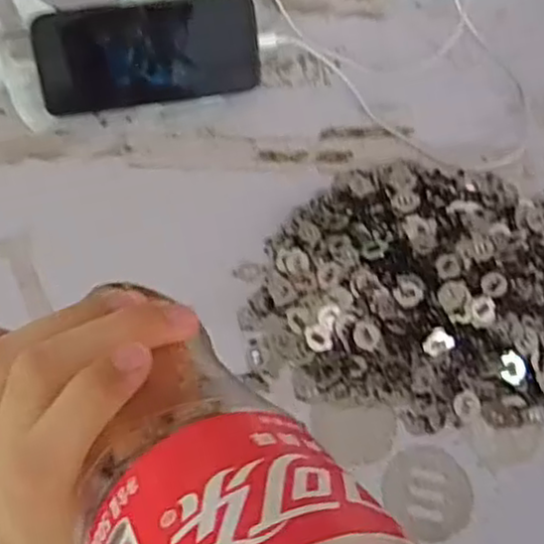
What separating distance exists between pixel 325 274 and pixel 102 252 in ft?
0.524

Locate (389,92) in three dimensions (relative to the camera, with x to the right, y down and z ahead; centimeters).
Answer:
(10.4, -15.7, 58.2)

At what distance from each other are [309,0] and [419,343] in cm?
35.5

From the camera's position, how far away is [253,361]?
1.508ft

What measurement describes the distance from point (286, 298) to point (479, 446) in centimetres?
15.6

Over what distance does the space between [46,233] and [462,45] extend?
15.84 inches

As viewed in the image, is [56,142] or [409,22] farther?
[409,22]

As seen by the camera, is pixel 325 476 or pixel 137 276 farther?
pixel 137 276

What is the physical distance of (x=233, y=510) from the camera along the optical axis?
0.130 metres

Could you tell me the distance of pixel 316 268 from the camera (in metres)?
0.490

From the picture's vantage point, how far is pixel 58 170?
1.710 ft

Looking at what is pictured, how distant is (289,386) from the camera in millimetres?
454

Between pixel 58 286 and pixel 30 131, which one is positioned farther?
pixel 30 131

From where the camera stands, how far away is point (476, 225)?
50.6 centimetres

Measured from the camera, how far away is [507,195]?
531 millimetres

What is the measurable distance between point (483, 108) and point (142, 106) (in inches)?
11.57

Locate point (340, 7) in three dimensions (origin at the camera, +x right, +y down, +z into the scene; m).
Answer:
(0.066, -0.253, 0.625)

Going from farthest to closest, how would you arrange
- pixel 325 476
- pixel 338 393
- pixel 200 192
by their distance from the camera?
pixel 200 192, pixel 338 393, pixel 325 476

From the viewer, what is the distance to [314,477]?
140mm

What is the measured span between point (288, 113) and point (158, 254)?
168mm

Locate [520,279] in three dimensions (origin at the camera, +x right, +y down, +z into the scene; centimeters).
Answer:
(17.2, 0.4, 47.3)

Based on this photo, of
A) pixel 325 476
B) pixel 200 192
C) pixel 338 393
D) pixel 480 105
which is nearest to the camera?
pixel 325 476

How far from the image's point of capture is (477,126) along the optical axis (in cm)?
56.8
